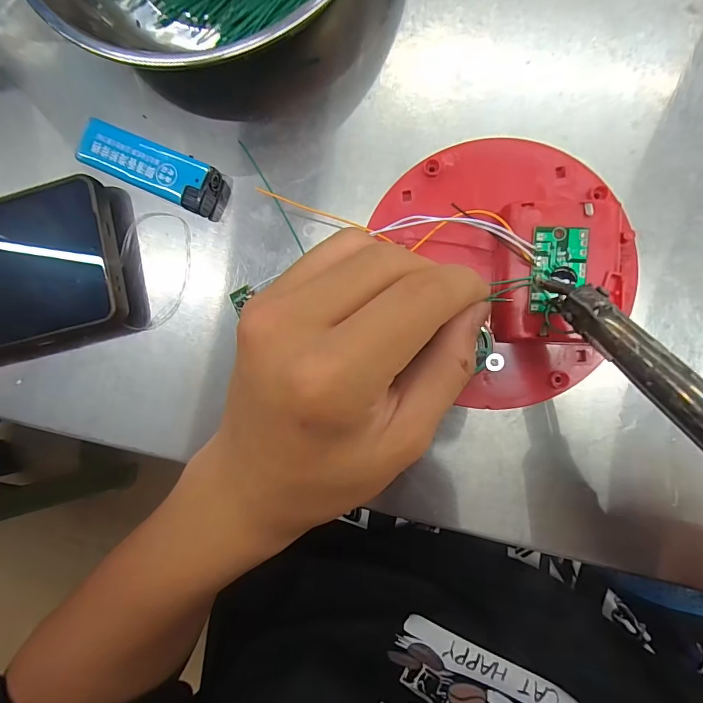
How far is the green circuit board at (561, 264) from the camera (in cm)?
16.4
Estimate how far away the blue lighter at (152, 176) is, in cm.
20.5
